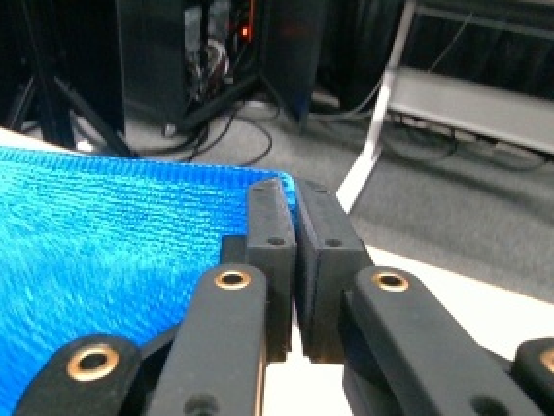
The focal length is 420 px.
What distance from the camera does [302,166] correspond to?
162.5 cm

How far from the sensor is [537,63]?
1.601 m

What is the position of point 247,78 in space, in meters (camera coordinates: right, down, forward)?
(-0.136, -0.593, 1.923)

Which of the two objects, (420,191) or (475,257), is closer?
(475,257)

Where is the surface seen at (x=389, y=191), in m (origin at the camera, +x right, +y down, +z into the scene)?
(0.403, -0.060, 1.548)

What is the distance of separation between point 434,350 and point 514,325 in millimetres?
331

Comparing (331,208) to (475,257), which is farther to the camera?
(475,257)

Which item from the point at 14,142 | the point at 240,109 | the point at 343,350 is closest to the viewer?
the point at 343,350

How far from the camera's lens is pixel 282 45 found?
5.505 ft

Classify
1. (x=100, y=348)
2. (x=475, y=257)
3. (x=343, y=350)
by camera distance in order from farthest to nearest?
(x=475, y=257) → (x=343, y=350) → (x=100, y=348)

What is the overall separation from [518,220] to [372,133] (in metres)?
0.574

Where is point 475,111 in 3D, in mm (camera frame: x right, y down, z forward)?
(650, -317, 1420)

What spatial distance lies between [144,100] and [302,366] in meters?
1.479

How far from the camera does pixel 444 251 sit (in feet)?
4.383

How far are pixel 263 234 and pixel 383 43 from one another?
184.8cm

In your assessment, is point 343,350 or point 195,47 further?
point 195,47

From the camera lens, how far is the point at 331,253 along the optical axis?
0.078 m

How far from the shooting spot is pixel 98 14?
51.01 inches

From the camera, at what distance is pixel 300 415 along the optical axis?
0.266 meters

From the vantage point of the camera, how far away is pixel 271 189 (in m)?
0.111

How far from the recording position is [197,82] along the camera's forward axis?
162.9cm

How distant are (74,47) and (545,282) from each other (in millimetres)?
1658

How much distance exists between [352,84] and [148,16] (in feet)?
3.050
